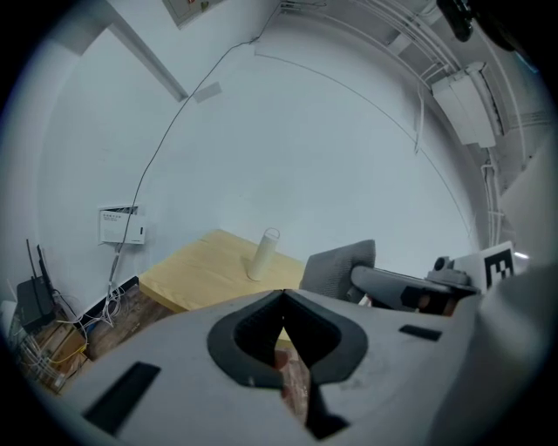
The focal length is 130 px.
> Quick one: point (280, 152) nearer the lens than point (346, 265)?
No
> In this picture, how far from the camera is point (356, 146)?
Point (356, 146) appears at a camera distance of 76.7 cm.
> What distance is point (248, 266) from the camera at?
The camera is separated from point (248, 266) by 53.4 cm.
